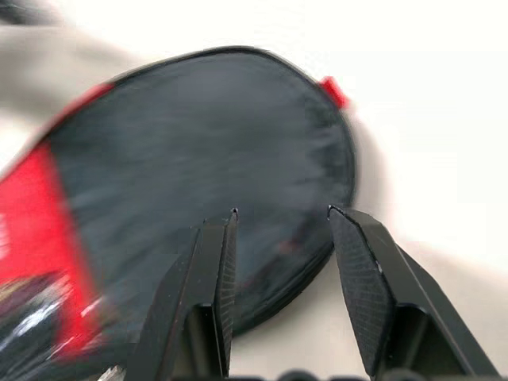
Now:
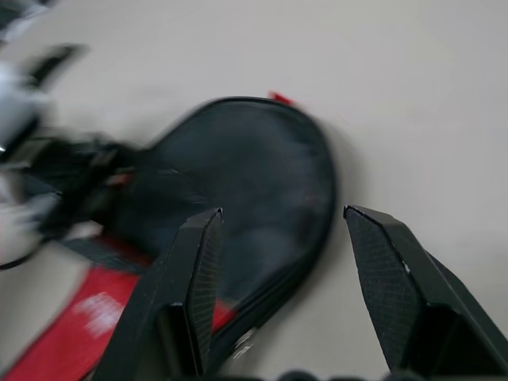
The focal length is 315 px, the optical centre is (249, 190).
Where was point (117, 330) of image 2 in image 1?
on the gripper
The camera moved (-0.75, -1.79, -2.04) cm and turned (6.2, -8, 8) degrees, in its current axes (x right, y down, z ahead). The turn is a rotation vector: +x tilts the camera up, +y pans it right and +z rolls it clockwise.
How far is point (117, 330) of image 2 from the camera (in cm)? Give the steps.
Match in image 1: it moves with the camera, so can't triangulate
Depth ≈ 5.9 cm
